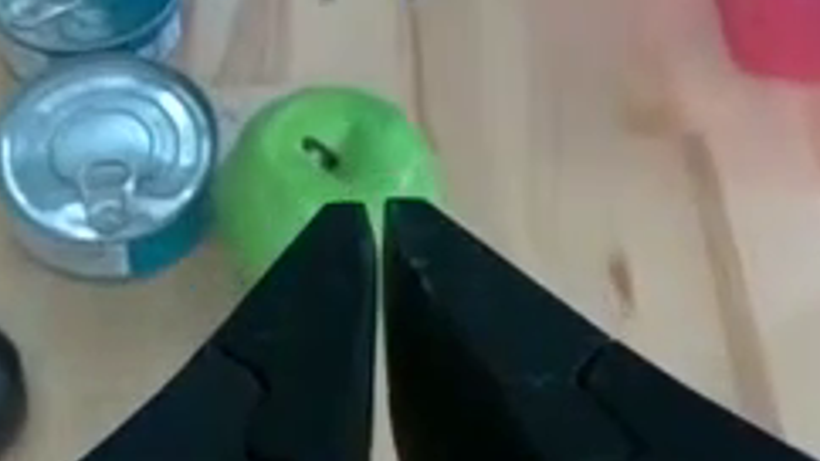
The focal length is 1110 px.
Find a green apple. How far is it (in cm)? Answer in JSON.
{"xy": [333, 147], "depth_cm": 37.1}
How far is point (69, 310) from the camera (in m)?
0.404
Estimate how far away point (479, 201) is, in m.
0.440
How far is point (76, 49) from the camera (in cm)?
44.3
